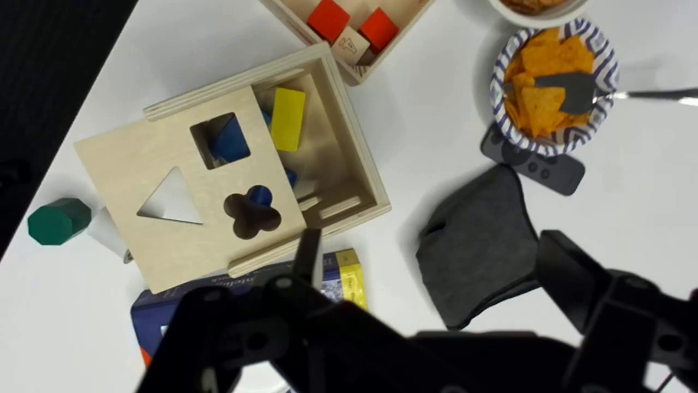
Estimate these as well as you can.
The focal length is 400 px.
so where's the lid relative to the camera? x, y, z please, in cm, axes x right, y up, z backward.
[-10.7, 1.2, -30.8]
